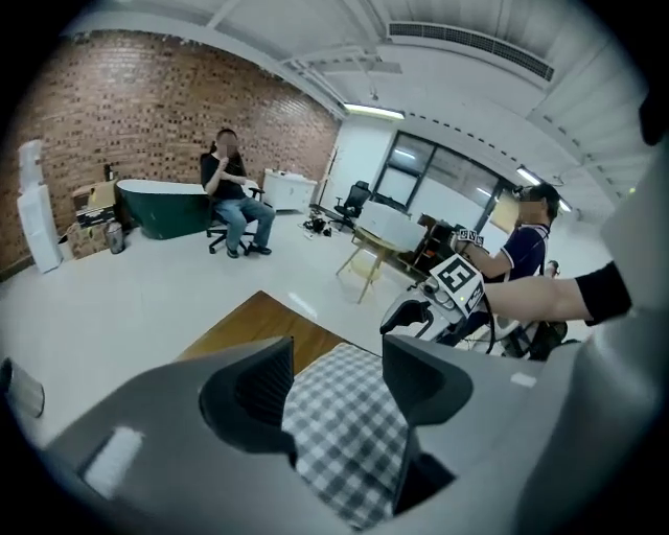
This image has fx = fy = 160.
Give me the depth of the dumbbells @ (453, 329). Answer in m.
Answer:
can't see any dumbbells
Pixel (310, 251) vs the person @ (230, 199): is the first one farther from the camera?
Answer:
yes
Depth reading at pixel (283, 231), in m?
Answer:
2.73 metres
